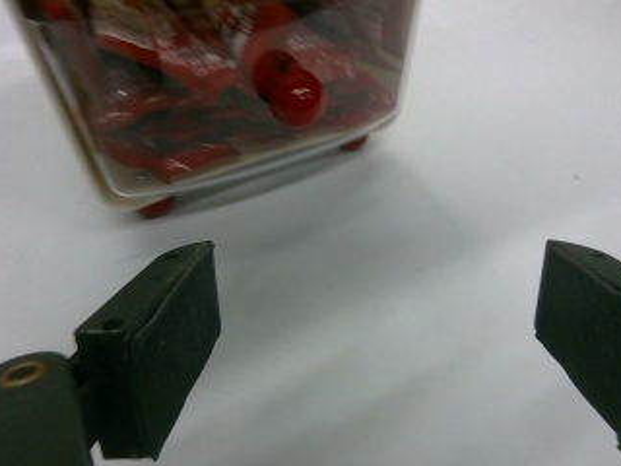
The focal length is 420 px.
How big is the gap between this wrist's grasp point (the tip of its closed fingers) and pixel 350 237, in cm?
5.5

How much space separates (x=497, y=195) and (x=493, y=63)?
13.1 cm

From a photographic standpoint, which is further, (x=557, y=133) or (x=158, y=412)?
(x=557, y=133)

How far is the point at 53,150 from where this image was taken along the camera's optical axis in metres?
0.20

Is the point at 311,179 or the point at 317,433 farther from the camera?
the point at 311,179

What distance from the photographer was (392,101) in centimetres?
17.4

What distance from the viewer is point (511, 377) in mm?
129

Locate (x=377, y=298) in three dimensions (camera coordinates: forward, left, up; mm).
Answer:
(149, -24, -23)

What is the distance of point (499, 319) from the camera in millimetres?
142

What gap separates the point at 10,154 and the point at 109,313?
0.564ft

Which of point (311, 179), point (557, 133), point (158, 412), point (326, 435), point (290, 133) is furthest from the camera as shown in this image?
point (557, 133)

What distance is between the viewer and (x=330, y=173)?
19.3 cm

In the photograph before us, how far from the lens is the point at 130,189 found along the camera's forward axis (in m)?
0.15

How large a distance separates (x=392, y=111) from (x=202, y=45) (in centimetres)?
8.4

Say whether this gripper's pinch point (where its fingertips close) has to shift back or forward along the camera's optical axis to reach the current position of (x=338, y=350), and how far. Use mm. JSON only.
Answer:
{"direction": "forward", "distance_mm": 23}

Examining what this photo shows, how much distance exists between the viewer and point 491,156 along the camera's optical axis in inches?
7.99

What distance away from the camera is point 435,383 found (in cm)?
12.8

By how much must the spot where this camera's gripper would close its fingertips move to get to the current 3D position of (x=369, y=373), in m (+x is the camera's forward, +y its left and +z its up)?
(0.018, 0.001, -0.036)

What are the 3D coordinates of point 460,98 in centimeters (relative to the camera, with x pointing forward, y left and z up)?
(23.8, -8.7, 7.8)

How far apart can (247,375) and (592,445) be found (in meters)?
0.10

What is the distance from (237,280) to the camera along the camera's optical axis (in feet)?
0.50

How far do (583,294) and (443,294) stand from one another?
0.245 feet

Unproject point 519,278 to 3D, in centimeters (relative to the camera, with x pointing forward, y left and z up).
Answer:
(15.4, -8.0, -1.7)

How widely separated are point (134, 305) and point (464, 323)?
110mm

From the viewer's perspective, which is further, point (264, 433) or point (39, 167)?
point (39, 167)

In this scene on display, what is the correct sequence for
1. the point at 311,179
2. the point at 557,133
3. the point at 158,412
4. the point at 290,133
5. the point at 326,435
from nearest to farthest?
the point at 158,412, the point at 326,435, the point at 290,133, the point at 311,179, the point at 557,133

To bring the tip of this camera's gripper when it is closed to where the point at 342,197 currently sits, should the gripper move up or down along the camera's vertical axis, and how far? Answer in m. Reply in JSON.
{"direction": "up", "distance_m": 0.023}
